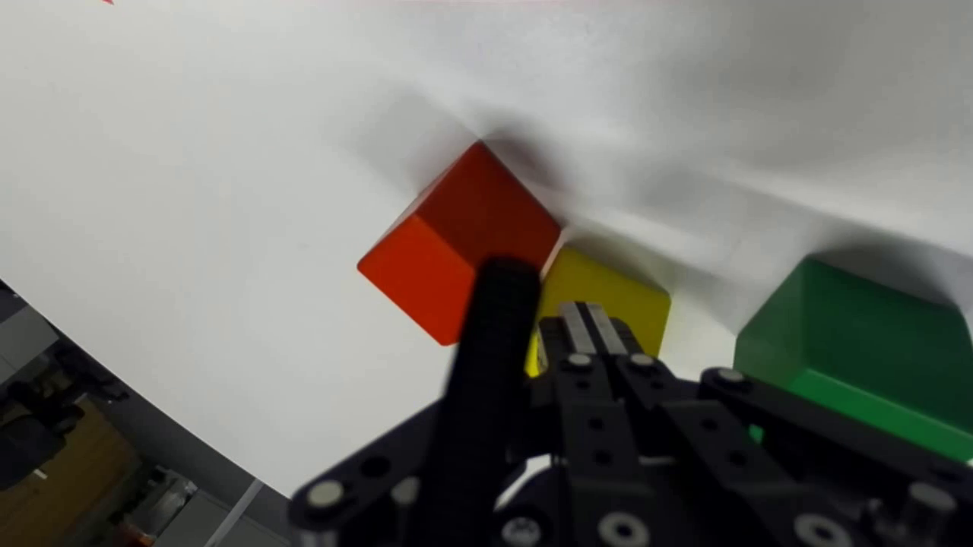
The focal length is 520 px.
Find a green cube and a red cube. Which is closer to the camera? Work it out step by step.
Green cube: at (866, 352), depth: about 15.1 cm
Red cube: at (464, 235), depth: about 18.1 cm
Comparison: 15.1 < 18.1
Closer: green cube
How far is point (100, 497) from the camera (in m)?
5.16
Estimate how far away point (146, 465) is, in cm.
554.7
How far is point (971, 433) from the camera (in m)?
0.14
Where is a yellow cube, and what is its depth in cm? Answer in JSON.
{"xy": [619, 290], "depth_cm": 21.0}
